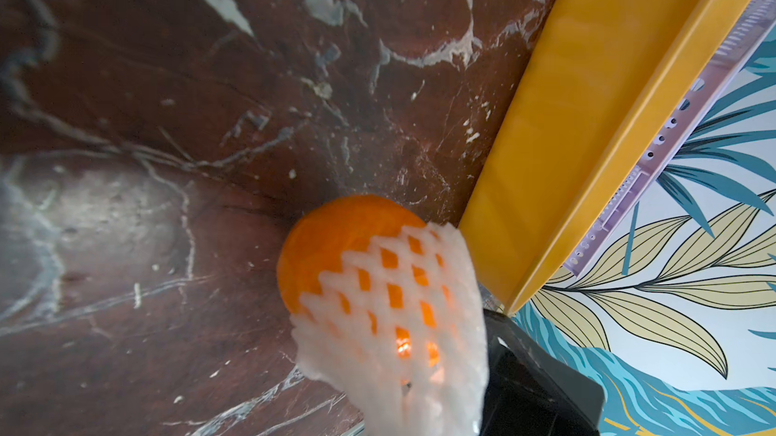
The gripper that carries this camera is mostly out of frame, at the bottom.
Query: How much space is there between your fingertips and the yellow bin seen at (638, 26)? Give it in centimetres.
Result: 17.9
